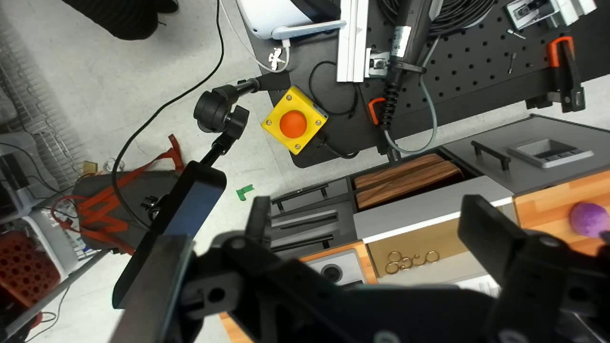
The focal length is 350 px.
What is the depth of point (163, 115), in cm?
135.2
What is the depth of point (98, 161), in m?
1.457
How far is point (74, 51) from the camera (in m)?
1.341
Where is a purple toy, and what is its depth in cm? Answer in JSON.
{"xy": [589, 219], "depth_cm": 71.0}
